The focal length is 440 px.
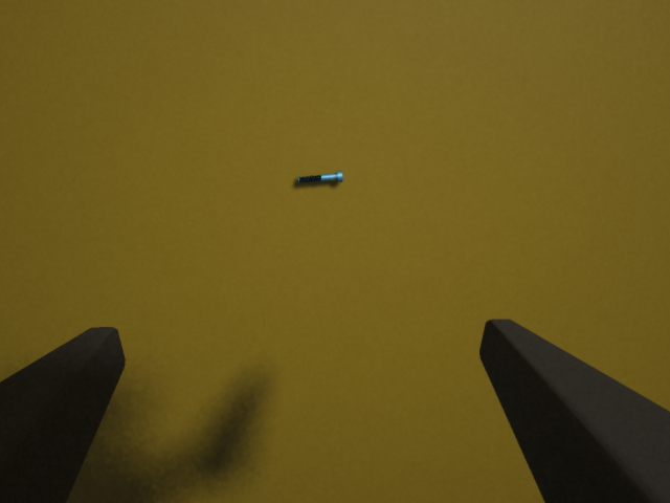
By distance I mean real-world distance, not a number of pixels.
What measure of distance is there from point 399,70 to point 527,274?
4.31 inches

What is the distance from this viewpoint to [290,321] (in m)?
0.207

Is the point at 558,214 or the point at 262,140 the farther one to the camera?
the point at 558,214

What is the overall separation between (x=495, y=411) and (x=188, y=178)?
0.666 ft

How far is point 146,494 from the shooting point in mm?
261

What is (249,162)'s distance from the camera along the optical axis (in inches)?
6.65

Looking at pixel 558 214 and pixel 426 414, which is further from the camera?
pixel 426 414

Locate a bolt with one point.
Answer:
(324, 177)

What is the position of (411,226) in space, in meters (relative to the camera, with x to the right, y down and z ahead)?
(0.032, -0.011, 0.187)

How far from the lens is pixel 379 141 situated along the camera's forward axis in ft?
0.553

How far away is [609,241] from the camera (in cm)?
19.8

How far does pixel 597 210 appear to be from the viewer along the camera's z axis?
19.0 centimetres

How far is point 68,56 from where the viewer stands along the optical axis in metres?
0.147

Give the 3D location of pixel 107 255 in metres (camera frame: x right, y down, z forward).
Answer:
(-0.097, 0.002, 0.183)

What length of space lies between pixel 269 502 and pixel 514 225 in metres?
0.221

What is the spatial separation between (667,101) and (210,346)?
8.55 inches

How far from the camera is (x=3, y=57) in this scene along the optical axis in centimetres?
14.5
